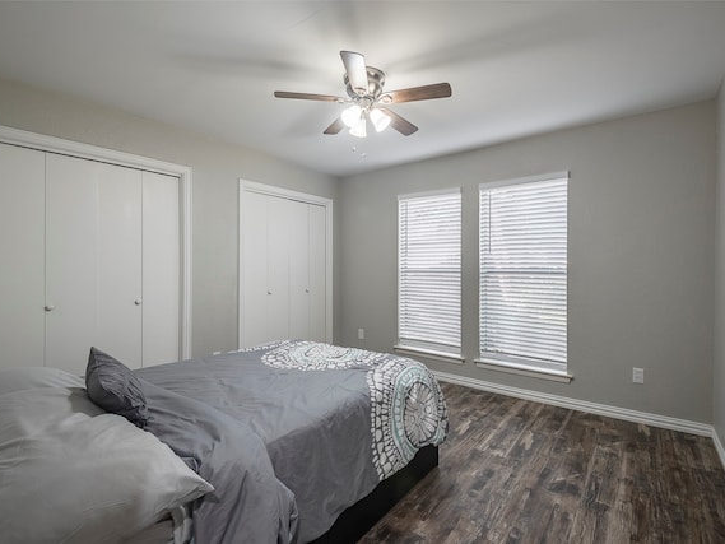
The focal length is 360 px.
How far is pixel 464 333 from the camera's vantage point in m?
4.00

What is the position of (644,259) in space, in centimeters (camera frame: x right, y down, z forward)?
(232, -11, 296)

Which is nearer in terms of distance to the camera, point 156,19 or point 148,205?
point 156,19

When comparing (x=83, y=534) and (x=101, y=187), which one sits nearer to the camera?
(x=83, y=534)

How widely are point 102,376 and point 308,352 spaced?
4.73ft

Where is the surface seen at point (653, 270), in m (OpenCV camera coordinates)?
(2.37, -0.01, 2.93)

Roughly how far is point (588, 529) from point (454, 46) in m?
2.67

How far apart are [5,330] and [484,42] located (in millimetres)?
3640

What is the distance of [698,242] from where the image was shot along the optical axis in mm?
2746

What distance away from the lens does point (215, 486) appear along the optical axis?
3.74ft

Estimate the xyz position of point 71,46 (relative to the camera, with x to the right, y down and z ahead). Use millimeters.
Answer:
(-1695, -1319, 2157)

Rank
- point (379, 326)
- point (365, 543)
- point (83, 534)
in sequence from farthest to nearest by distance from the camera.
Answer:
point (379, 326), point (365, 543), point (83, 534)

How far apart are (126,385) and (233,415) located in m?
0.43

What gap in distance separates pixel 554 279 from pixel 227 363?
116 inches

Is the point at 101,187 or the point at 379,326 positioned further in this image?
the point at 379,326

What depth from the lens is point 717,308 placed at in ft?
8.49

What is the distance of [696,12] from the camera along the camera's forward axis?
179cm

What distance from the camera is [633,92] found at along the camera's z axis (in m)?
2.59

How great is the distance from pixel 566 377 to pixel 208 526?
3.24 metres

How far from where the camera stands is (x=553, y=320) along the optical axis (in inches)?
135

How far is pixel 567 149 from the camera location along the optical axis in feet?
10.9

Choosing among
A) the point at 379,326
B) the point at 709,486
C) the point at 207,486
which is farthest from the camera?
the point at 379,326

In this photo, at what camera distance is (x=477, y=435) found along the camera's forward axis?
9.24 ft
